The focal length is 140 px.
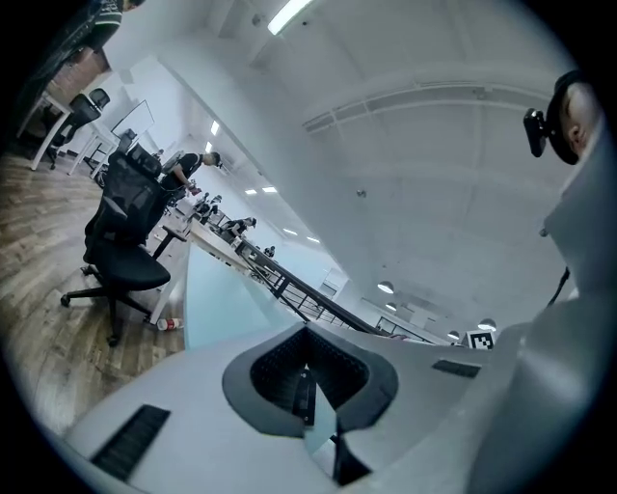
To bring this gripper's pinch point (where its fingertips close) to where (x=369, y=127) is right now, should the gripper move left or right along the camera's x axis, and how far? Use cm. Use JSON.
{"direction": "right", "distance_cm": 103.1}

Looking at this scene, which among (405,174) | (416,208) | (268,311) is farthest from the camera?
(416,208)

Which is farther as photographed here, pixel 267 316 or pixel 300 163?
pixel 300 163

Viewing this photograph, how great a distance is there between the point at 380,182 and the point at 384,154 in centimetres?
59.1

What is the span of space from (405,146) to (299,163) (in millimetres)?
1937

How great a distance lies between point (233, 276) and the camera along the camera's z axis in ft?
3.224

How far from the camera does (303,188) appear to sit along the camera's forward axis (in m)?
2.906

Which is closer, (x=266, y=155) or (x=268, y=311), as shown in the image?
(x=268, y=311)

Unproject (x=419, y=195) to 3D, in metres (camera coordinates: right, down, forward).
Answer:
(2.147, -0.966, 2.292)

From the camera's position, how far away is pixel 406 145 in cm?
180.2

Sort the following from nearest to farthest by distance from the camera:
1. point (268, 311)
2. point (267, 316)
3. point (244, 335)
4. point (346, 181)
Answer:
point (244, 335) → point (267, 316) → point (268, 311) → point (346, 181)

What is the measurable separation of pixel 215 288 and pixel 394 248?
13.951 feet

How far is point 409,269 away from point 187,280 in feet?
16.631

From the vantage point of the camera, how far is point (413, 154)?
1.853 meters

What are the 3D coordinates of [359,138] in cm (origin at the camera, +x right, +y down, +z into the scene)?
(92.3, -191.5, 216.7)

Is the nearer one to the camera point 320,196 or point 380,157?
point 380,157

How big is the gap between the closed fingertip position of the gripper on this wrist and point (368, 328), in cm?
95.7

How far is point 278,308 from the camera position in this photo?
3.394 feet

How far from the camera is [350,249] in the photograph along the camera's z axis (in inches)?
172.80

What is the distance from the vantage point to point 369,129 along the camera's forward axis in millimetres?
1945

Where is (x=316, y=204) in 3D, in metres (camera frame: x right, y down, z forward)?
(0.214, -0.952, 3.229)

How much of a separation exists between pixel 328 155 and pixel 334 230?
72.01 inches

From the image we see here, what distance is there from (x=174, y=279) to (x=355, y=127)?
123.82 inches

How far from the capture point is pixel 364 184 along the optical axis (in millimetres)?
2867

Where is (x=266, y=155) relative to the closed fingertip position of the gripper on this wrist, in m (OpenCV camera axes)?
(-0.714, -1.622, 2.140)

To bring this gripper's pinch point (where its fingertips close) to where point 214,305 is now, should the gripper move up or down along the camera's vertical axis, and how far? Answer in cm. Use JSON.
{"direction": "down", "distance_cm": 16.7}

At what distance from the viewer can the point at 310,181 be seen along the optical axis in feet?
9.678
